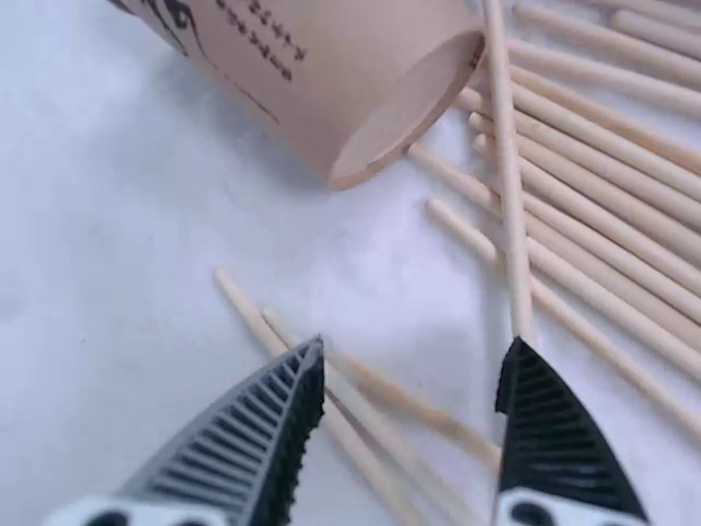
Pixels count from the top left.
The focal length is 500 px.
How far from the camera would you say the tipped cup located at x=319, y=66 is? Give it in mm. 93mm
Can you see whether point x=550, y=121 or point x=29, y=260 is farther from the camera? point x=29, y=260
How much distance separates the camera from point x=460, y=247? Give it in mm. 129mm
60mm: is point x=437, y=343 farther than that from the camera? yep
How far off is the tipped cup located at x=319, y=66 from point x=29, y=260? Give it in mm. 115mm
Depth to point x=462, y=161, please. Give it in mm. 132mm
Looking at this photo, what's the depth of point x=662, y=228? Give it in mm. 116mm
Where along the depth axis is point x=585, y=190, counting from the camera? Give it in mm. 122mm
